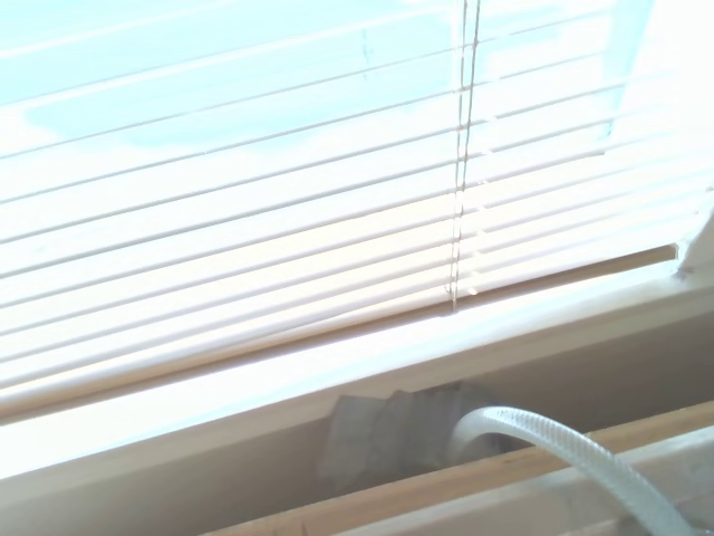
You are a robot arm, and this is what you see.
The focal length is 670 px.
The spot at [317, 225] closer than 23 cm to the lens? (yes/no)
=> no
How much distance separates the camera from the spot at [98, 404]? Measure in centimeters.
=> about 39.9 cm
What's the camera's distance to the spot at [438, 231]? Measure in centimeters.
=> about 35.7 cm
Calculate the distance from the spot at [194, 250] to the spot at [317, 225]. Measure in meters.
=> about 0.061 m
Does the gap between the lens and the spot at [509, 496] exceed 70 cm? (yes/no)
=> no
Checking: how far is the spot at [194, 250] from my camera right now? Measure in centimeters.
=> about 32.9 cm
